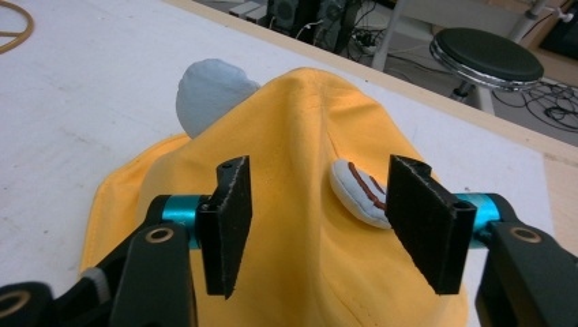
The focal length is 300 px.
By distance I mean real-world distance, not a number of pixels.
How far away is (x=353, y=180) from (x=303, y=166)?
0.105ft

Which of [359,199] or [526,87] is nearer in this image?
[359,199]

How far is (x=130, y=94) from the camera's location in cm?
27.6

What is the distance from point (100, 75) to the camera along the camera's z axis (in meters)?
0.289

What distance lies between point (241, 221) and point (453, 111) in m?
0.340

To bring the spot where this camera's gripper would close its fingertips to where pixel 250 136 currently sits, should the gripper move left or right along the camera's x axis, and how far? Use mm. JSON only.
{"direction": "left", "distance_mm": 27}

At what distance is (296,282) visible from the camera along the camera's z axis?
118 millimetres

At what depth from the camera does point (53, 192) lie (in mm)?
197

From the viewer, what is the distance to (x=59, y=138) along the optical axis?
0.750 feet

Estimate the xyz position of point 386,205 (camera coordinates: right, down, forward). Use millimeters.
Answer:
(34, 15, 104)

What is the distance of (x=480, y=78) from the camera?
2.733 feet

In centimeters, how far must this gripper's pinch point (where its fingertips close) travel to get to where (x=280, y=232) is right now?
3.1

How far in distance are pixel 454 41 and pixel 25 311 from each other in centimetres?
109.3

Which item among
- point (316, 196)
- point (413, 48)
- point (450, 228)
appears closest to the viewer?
point (450, 228)

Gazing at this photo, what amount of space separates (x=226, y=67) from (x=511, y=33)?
6.124ft

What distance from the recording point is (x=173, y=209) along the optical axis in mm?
74

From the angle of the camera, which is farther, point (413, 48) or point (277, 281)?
point (413, 48)

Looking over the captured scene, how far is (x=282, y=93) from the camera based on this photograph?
13.5 cm

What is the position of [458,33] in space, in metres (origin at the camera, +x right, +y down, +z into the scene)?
(0.550, -0.420, 0.951)

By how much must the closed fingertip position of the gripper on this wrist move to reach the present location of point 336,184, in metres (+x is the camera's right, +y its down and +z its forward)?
(0.014, 0.004, 0.031)

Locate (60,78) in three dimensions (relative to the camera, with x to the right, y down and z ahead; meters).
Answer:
(-0.215, -0.080, 0.277)

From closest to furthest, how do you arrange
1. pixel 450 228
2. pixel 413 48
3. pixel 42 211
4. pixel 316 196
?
pixel 450 228 → pixel 316 196 → pixel 42 211 → pixel 413 48

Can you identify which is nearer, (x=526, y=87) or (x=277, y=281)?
(x=277, y=281)

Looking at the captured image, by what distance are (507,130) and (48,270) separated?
44.5 cm

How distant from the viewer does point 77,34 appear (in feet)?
1.089

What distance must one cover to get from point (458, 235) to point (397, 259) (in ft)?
0.219

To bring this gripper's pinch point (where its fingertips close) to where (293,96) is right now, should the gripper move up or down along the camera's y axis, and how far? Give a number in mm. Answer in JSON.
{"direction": "up", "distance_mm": 36}
